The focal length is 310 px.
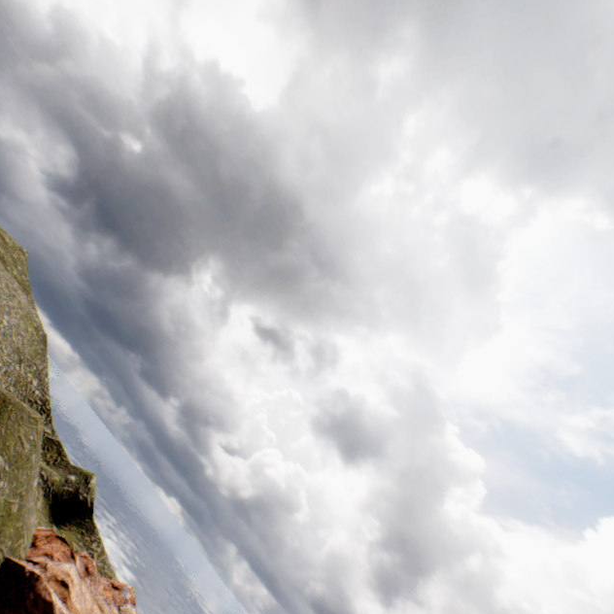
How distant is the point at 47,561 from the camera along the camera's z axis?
22.1 meters

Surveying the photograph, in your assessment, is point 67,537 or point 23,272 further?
point 23,272

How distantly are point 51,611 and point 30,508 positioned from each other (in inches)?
306

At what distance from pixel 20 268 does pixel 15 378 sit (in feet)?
116

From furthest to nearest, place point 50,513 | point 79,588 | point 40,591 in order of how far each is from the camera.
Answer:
point 50,513 → point 79,588 → point 40,591

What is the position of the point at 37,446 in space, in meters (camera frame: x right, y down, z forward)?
(-21.22, 10.97, 24.48)

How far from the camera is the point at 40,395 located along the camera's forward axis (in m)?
46.8

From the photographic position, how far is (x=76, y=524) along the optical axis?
3549 cm

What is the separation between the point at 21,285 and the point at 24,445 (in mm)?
53845

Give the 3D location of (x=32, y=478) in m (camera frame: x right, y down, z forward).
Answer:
(-20.98, 13.10, 23.77)

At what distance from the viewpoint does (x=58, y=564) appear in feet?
75.3

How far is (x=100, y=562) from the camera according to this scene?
34038mm

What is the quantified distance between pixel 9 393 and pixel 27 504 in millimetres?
8507

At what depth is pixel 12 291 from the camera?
49.2 metres

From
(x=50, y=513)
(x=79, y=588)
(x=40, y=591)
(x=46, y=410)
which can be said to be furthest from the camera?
(x=46, y=410)

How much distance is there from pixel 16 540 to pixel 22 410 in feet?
28.5

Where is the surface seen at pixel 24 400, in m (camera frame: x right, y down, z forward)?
(-39.56, 13.14, 43.61)

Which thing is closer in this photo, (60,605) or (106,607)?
(60,605)

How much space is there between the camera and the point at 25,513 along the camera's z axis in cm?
2251

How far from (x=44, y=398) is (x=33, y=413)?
29.0m

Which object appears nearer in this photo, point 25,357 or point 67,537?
point 67,537

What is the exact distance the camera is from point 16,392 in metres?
42.3

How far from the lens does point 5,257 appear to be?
5913 cm
